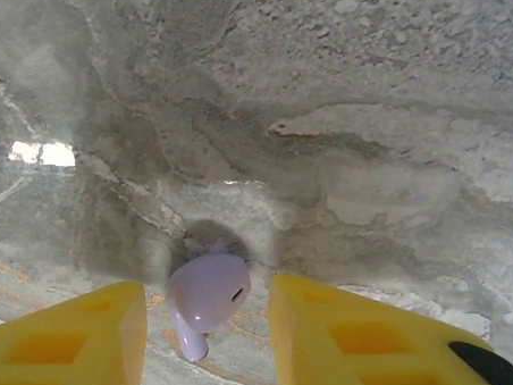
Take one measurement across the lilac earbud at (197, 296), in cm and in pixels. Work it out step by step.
Actual size ≈ 1.5 cm
Endpoints: (170, 277), (228, 318)
Apparent size = √((228 - 170)² + (318 - 277)²) = 71 px
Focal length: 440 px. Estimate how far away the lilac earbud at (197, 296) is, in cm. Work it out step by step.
Distance from the camera = focal length × actual size / apparent size = 440 × 1.5 / 71 = 9.3 cm
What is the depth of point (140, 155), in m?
0.084
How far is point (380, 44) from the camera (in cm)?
7.3
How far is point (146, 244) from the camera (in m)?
0.095
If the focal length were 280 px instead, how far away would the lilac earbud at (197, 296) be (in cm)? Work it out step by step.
Distance from the camera = focal length × actual size / apparent size = 280 × 1.5 / 71 = 5.9 cm
